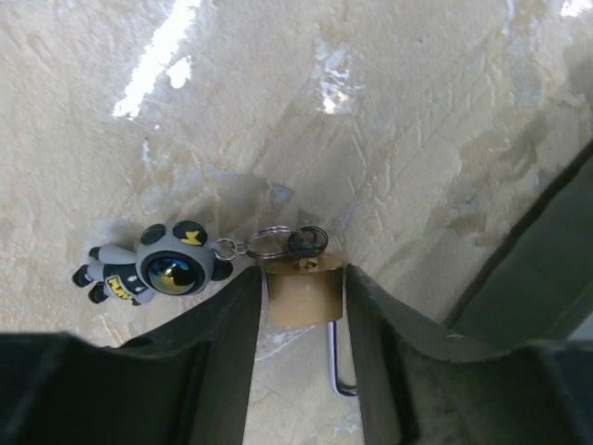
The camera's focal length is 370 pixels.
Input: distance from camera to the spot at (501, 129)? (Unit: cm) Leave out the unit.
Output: 14
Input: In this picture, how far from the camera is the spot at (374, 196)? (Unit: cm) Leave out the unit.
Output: 14
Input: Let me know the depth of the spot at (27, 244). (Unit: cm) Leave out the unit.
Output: 14
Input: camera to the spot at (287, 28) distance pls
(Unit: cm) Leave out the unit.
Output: 12
